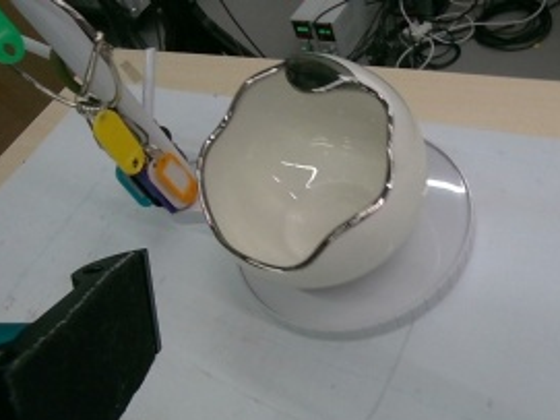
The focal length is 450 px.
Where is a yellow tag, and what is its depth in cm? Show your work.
Pixel: (114, 137)
Endpoints: (98, 116), (142, 169)
Apparent span = sqrt((142 - 98)**2 + (169 - 116)**2) = 69 px
Physical span ~ 4.4 cm
Distance = focal length * physical span / apparent span = 450 * 4.4 / 69 = 28.7 cm
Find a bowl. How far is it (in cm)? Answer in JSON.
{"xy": [313, 168], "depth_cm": 30.7}
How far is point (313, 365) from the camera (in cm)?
27.6
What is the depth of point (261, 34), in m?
1.788
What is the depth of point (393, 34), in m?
1.480
